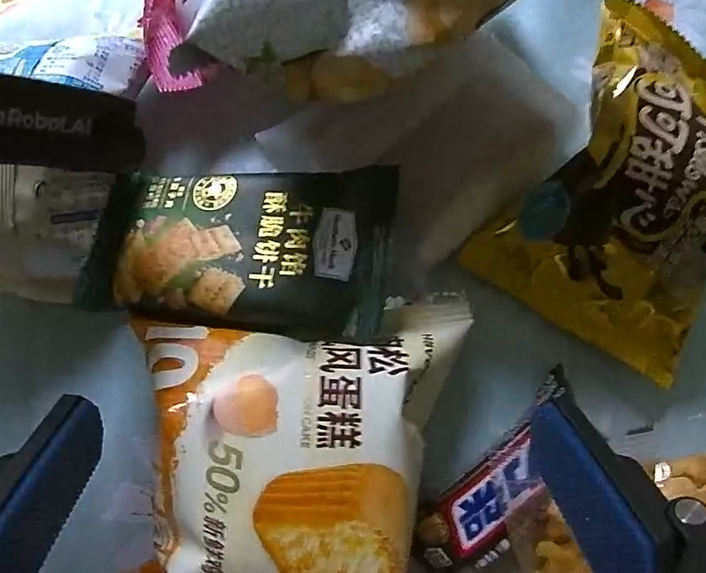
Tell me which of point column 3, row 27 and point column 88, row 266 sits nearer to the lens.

Point column 88, row 266.

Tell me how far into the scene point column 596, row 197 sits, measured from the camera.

14.3 centimeters.

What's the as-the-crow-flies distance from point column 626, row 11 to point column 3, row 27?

33.2 centimeters.

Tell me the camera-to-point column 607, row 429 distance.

15.7 centimeters.

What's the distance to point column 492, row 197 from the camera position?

15.9 centimeters.

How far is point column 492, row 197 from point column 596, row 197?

3.4 centimeters.

